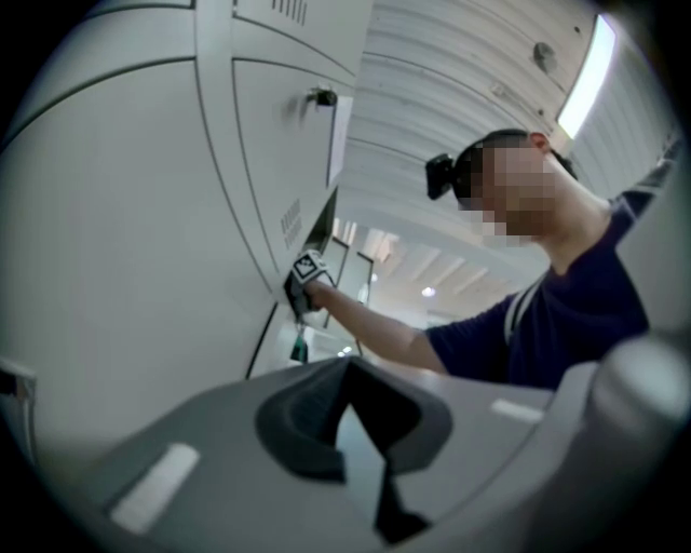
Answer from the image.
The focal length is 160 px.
Q1. Okay, how far behind the point at column 263, row 204 does the point at column 360, row 179 sit, in millimetres?
A1. Approx. 1346 mm

Q2. Looking at this photo, what's the depth of the point at column 260, row 324, in millimetres?
A2. Approx. 220 mm

Q3. Which object lies further away from the lens, the point at column 283, row 360 or the point at column 419, row 311?
A3. The point at column 419, row 311

Q4. What's the z-distance of the point at column 245, row 264 from the camera, in millimetres?
A4. Approx. 153 mm

